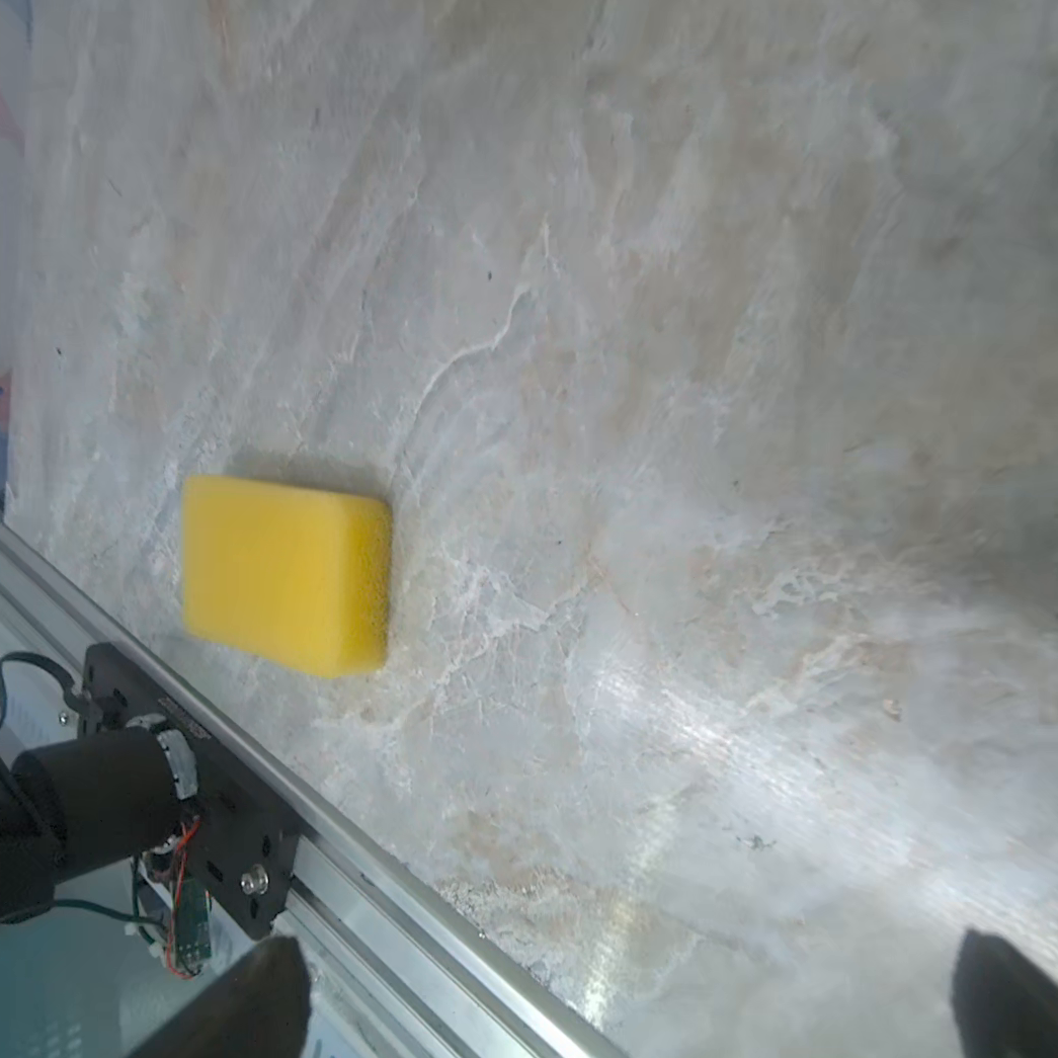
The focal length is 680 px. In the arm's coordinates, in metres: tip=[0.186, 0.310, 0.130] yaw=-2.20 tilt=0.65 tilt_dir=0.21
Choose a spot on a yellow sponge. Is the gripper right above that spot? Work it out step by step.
Yellow sponge: at (287, 554)
Going straight down, the gripper lands at: (829, 747)
Error right in the picture ≈ -0.213 m
Error up in the picture ≈ 0.055 m
Picture right, in the arm's axes = (cos(yaw), sin(yaw)) = (cos(-2.20), sin(-2.20)) = (-0.589, -0.808)
Picture up, in the arm's axes = (-sin(yaw), cos(yaw)) = (0.808, -0.589)
Move = error right × picture right + error up × picture up = -0.213 × (-0.589, -0.808) + 0.055 × (0.808, -0.589) = (0.170, 0.140) m
Goal = tip + move = (0.186, 0.310) + (0.170, 0.140) = (0.356, 0.450) m
Distance to move = √(0.170² + 0.140²) = 0.220 m
Lined up (within 0.02 m)? 0.220 ≥ 0.02, so no
